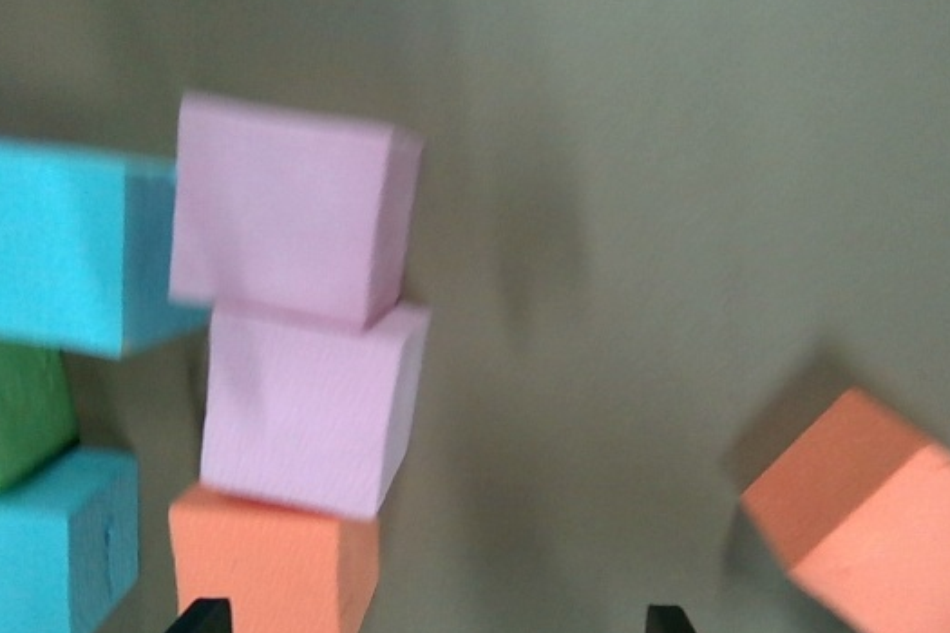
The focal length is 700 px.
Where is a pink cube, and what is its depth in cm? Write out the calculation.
Pixel: (292, 208)
Endpoints: (274, 306), (303, 113)
Span in the image = sqrt((303 - 274)^2 + (306 - 113)^2) = 195 px
Actual span ≈ 5.8 cm
Distance from the camera = focal length * actual span / span in the image = 700 * 5.8 / 195 = 20.8 cm
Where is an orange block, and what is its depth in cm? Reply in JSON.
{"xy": [880, 525], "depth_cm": 21.8}
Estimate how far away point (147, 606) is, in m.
0.318
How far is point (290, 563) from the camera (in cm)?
23.6
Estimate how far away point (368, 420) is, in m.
0.220
